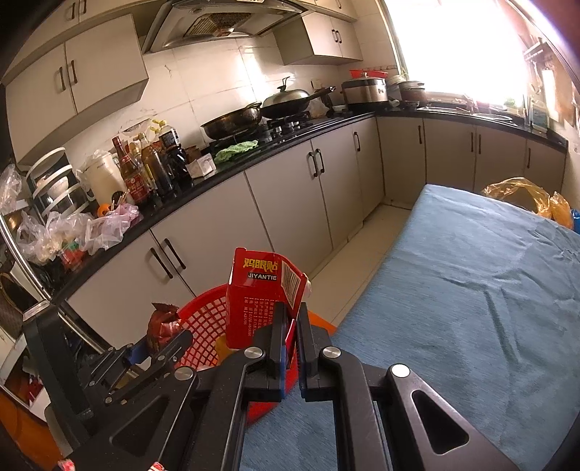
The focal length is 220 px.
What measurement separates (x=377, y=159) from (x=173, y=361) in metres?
1.668

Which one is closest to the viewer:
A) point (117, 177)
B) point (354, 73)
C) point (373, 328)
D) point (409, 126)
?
point (373, 328)

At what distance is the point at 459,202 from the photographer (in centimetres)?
33.2

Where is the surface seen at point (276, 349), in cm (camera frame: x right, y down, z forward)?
(-0.4, 3.7, 7.7)

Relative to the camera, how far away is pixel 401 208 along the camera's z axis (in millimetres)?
1586

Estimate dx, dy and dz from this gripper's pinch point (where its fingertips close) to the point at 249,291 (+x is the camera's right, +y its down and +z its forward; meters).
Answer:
(-0.023, -0.011, 0.000)

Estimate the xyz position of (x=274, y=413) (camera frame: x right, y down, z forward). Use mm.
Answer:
(-10, 149, 163)

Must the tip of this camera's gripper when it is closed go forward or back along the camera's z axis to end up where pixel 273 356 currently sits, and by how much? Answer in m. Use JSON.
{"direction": "back", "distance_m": 0.055}

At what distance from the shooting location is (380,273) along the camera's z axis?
264mm

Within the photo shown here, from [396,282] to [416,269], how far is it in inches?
1.44

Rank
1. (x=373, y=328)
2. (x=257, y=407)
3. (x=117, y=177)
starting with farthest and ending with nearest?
(x=117, y=177), (x=373, y=328), (x=257, y=407)

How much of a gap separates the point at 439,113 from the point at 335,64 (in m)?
1.133

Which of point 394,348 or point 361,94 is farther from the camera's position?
point 361,94

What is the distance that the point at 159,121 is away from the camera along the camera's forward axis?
2.132ft

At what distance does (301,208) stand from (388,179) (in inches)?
37.21

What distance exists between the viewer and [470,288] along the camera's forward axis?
0.653 ft

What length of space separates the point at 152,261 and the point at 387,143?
1.588 metres

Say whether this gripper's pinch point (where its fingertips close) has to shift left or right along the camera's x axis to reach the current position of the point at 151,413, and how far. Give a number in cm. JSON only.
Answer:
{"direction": "left", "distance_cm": 4.0}

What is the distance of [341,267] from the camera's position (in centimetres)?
128.5

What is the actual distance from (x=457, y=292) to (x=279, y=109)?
121.6 cm

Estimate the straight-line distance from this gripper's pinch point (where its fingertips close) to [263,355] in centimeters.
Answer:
5.6

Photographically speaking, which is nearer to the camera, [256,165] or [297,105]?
[256,165]

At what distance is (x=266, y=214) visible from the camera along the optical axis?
89.7cm

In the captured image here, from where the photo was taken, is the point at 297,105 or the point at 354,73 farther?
the point at 354,73

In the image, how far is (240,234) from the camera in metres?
0.840

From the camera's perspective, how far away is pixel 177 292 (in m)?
0.714

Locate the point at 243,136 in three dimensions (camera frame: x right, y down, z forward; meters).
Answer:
(-0.205, -0.551, 0.966)
